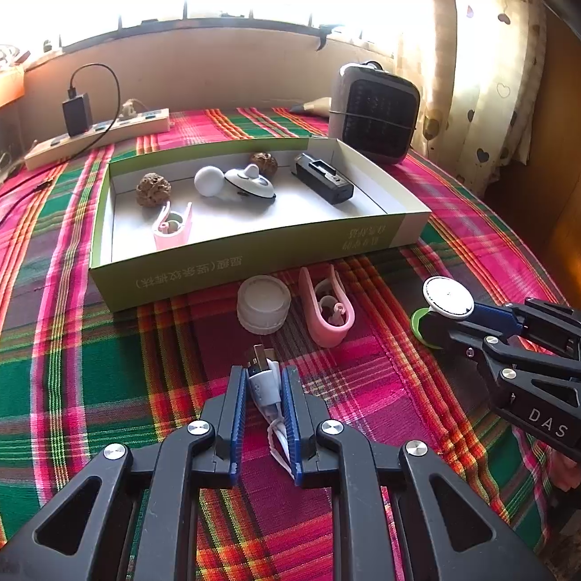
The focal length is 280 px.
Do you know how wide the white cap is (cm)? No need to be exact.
Roughly 3 cm.
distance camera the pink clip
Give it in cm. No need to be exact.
Roughly 15 cm.
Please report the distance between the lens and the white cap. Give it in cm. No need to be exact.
Roughly 14 cm.
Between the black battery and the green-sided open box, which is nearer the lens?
The green-sided open box.
